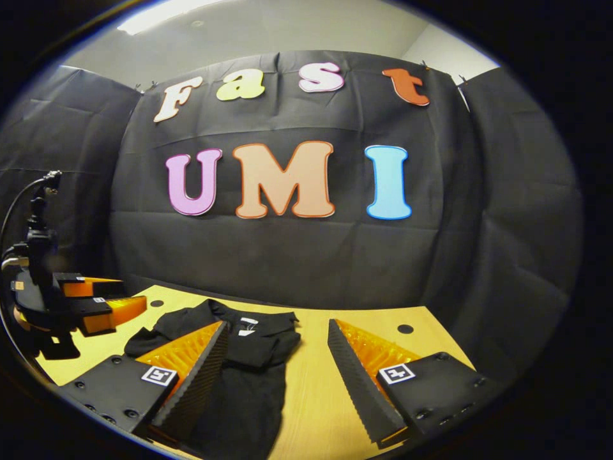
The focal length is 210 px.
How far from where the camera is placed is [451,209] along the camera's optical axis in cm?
76.8

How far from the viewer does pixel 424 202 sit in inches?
30.42

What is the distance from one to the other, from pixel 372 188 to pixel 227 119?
69.8 cm

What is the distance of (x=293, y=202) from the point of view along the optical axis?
79.6 cm

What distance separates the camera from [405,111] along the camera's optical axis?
0.75 meters

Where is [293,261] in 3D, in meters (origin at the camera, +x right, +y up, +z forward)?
(-0.049, -0.138, 0.813)

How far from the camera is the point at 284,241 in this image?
80.7 cm

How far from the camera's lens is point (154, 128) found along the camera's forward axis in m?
0.80

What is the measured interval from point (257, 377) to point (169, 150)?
1.08 m

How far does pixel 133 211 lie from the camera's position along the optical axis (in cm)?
82.5

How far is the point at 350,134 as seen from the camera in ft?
2.52

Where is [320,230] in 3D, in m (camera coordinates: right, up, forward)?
(0.056, 0.000, 0.801)

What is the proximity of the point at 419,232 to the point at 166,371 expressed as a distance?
900 mm

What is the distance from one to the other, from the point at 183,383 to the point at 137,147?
1.30m

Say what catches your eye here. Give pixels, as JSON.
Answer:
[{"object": "wooden table", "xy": [311, 409]}]
